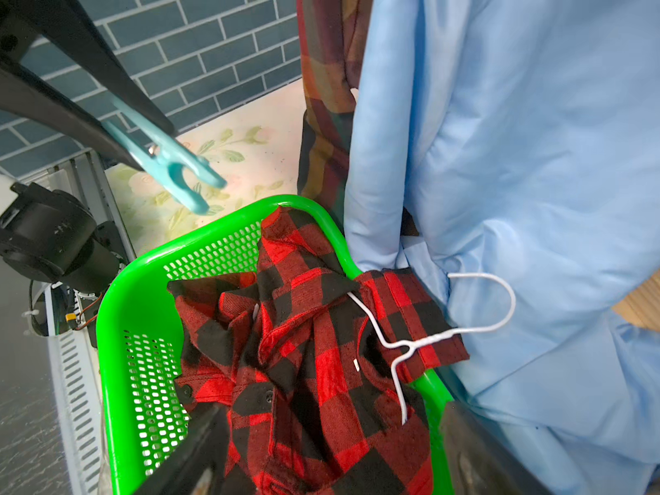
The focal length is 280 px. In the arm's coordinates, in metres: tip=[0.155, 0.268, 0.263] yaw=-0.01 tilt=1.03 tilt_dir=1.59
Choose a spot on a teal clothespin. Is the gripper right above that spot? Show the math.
Teal clothespin: at (164, 166)
Spot straight below the gripper: (338, 431)
Offset right in the picture ≈ -0.069 m
Offset up in the picture ≈ 0.082 m
Picture right, in the arm's axes = (cos(yaw), sin(yaw)) = (cos(-0.01), sin(-0.01)) = (1.000, -0.010)
Picture up, in the arm's axes = (-sin(yaw), cos(yaw)) = (0.010, 1.000)
Move = offset right × picture right + offset up × picture up = -0.069 × (1.000, -0.010) + 0.082 × (0.010, 1.000) = (-0.068, 0.083) m
Goal = tip + move = (0.155, 0.268) + (-0.068, 0.083) = (0.087, 0.351) m
Distance to move = √((-0.068)² + 0.083²) = 0.107 m
Lined up (within 0.02 m)? 0.107 ≥ 0.02, so no
